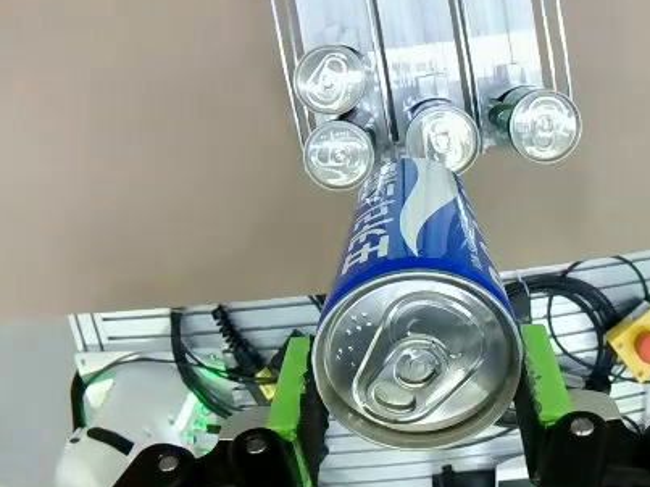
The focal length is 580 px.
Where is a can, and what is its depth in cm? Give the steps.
Pixel: (444, 136)
Endpoints: (410, 121), (480, 146)
Apparent span = √((480 - 410)² + (146 - 121)²) = 74 px
Physical span ≈ 5.2 cm
Distance from the camera = focal length × physical span / apparent span = 580 × 5.2 / 74 = 40.8 cm
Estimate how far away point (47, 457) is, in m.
1.80
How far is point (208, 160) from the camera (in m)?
0.56
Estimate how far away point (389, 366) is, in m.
0.13
